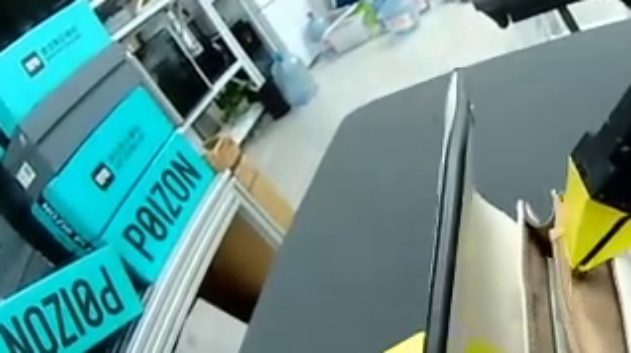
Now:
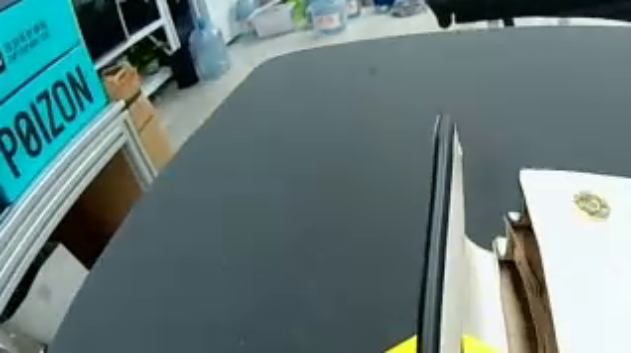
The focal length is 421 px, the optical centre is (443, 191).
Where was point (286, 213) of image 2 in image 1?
[386, 273]
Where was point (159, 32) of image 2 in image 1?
[241, 73]
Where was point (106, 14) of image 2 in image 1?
[182, 68]
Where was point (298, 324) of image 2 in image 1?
out of view
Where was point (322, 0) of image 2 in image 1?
[389, 5]
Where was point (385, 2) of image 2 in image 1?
out of view
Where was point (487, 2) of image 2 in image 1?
out of view
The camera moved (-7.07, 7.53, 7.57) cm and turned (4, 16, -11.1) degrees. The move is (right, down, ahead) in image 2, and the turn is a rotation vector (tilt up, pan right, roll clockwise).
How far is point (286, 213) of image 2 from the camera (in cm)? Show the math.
Match in image 1: (386, 273)
Lens distortion: too large to triangulate
Estimated depth ~ 32.6 cm
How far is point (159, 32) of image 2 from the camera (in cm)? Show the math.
Match in image 1: (241, 73)
Lens distortion: too large to triangulate
Estimated depth ~ 265.0 cm
